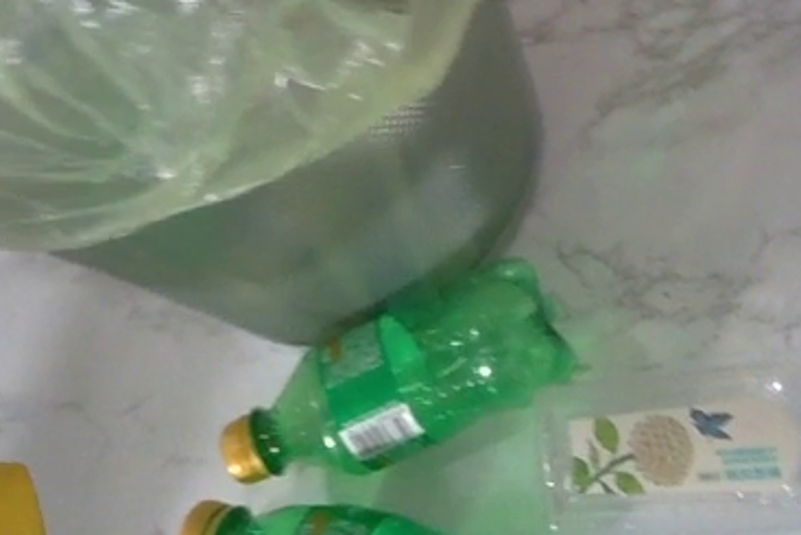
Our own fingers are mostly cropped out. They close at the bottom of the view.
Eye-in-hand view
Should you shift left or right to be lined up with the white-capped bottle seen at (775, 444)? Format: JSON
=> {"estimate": "right"}
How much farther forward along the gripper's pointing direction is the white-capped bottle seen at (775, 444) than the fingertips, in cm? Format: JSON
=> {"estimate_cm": 16.2}
